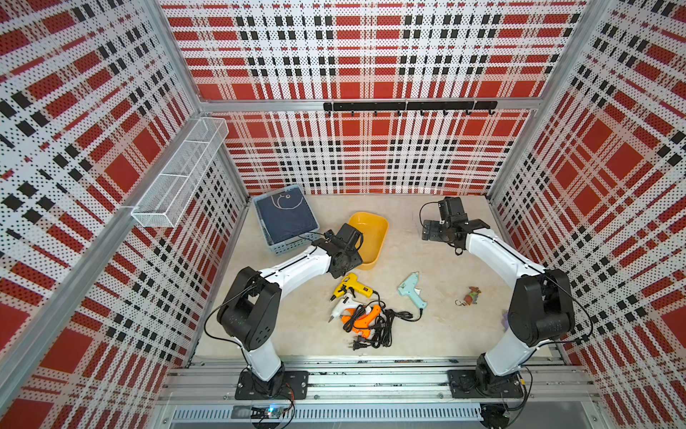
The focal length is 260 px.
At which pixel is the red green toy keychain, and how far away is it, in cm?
(471, 298), 90.4 cm
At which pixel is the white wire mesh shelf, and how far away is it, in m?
(163, 204), 0.695 m
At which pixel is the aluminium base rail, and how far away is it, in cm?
(341, 390), 74.2 cm
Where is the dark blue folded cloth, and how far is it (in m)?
(284, 215), 1.082 m
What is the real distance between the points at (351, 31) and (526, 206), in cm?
89.3
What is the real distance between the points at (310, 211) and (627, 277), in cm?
98.3
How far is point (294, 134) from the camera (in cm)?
103.2
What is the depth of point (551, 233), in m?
0.906
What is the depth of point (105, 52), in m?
0.595
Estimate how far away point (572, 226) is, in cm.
81.7
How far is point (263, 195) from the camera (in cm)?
114.9
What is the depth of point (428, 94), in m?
0.914
